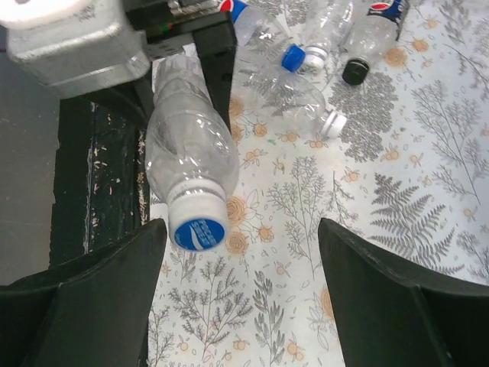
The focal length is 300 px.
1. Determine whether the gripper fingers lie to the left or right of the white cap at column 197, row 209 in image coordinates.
right
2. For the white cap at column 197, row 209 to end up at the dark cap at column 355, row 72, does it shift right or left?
right
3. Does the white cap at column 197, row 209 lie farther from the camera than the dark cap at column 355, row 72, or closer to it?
closer
